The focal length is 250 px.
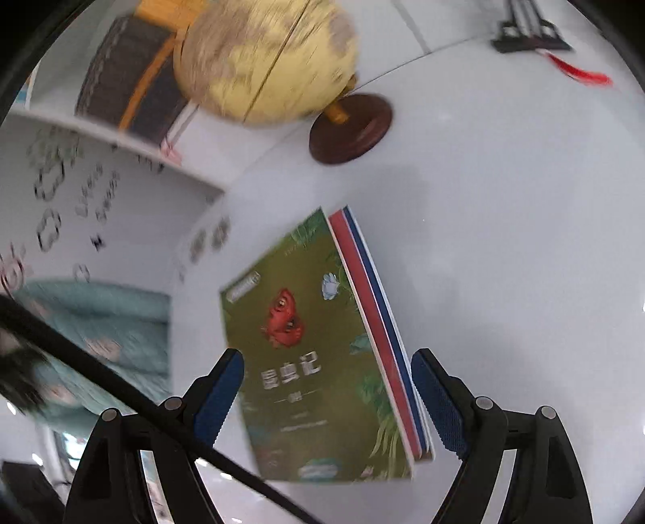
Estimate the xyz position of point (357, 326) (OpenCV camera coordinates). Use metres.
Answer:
(0.022, 0.028, 0.169)

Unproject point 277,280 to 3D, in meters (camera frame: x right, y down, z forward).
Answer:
(-0.045, -0.006, 0.232)

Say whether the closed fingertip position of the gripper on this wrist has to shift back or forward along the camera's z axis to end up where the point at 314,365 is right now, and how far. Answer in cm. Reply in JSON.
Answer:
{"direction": "forward", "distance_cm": 5.6}

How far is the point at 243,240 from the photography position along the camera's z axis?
40.2 cm

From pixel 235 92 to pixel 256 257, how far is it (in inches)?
9.65

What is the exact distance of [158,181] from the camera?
143.4cm

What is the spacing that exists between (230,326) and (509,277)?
0.280 meters

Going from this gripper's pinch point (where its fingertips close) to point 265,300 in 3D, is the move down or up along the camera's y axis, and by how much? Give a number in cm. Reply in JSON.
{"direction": "up", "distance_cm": 2.3}

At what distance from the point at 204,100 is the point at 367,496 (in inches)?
16.61

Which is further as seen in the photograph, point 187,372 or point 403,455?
point 187,372

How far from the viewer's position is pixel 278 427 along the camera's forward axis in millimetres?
194

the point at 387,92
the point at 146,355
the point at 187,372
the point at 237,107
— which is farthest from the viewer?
the point at 146,355

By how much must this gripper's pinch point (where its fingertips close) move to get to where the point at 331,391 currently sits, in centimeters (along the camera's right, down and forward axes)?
(0.3, 4.1, 4.1)

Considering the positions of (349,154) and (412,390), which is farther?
(349,154)

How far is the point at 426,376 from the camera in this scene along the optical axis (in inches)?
3.71

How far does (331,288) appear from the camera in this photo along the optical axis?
191mm

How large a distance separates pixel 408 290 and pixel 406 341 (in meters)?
0.045

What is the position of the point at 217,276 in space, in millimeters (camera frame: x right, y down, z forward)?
(-203, -19, 437)

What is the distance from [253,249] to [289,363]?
0.751 feet

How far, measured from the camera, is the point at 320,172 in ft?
1.049

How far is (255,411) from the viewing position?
21.6cm

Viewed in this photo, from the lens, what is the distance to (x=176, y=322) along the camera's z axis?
54.1 cm

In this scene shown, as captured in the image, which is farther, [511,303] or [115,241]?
[115,241]

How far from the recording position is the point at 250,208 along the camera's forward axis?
41.3 cm

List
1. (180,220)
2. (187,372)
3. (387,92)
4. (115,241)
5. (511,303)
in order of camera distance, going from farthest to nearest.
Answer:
(180,220) → (115,241) → (187,372) → (387,92) → (511,303)

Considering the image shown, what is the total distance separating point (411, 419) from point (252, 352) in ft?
0.519

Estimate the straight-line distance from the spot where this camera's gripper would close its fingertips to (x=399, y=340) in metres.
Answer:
0.076
